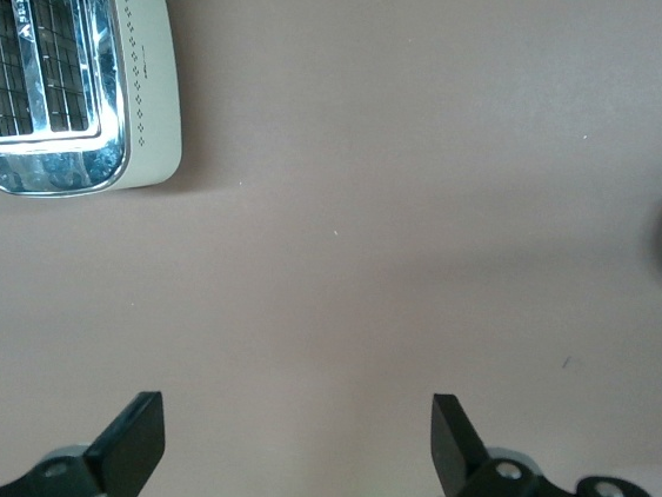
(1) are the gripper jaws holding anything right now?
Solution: No, the jaws are open with nothing between them.
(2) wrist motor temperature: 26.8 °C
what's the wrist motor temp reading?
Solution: 26.8 °C
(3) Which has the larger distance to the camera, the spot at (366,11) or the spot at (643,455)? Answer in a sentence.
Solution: That would be the spot at (643,455).
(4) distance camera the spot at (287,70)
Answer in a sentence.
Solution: That's 56.7 centimetres.
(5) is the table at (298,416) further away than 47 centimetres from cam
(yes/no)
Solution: Yes
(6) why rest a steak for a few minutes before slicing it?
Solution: Resting helps it hold on to more of its juices when cut.
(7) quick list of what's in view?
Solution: toaster, plain flat surface, two black gripper fingers
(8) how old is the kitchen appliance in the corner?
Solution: can't tell from a photo
